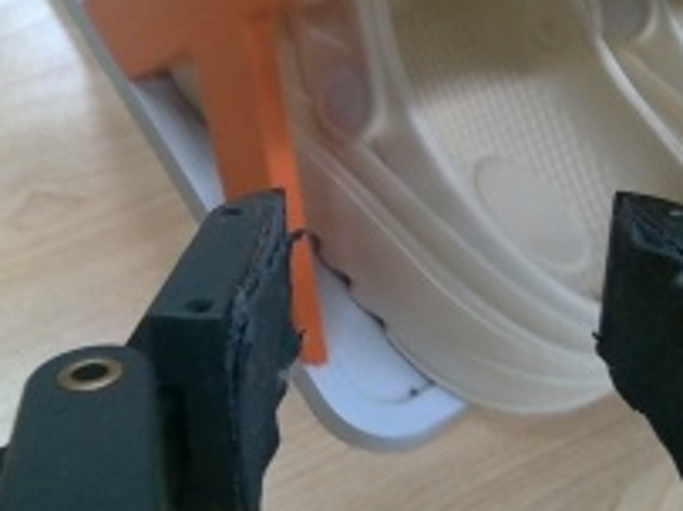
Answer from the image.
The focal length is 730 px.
Is the bottom plate seen at x=371, y=398 nearer to the camera than the spot at pixel x=237, y=405, or the other way round? Answer: the spot at pixel x=237, y=405
Tell me how far into the scene the spot at pixel x=476, y=72 sits, measured from the camera. Answer: 0.224 meters
For this photo, is the spot at pixel x=317, y=509 or the spot at pixel x=412, y=8 closer to the camera? Answer: the spot at pixel x=317, y=509
Tell me how far it is between the spot at pixel x=502, y=216 and the bottom plate seen at x=371, y=398. Answer: 0.061 meters
Give the depth of the spot at pixel x=324, y=109 relative to the camera. Answer: 0.182 meters
From this vantage point, how far off is the spot at pixel x=502, y=374? Answer: 0.182 meters
